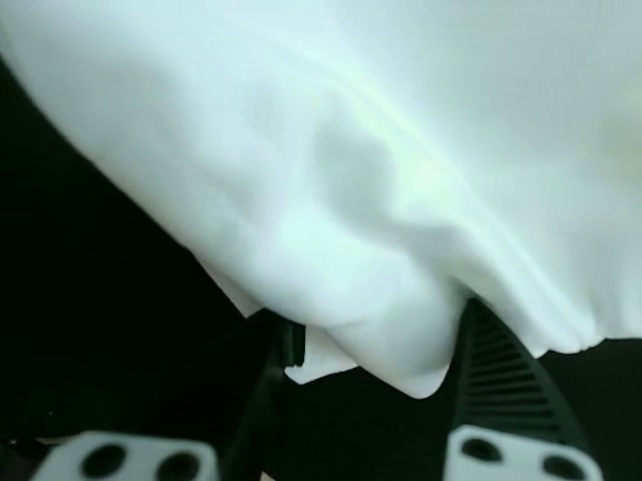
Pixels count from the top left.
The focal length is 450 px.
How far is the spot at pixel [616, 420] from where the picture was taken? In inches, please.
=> 6.1 inches
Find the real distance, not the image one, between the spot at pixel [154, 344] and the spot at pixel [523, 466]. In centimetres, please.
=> 11.5 centimetres
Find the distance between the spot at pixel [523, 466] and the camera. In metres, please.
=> 0.080 metres
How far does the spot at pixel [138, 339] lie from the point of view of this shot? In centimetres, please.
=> 15.0 centimetres
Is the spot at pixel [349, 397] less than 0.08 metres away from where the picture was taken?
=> No
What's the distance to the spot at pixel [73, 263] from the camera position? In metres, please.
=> 0.138 metres
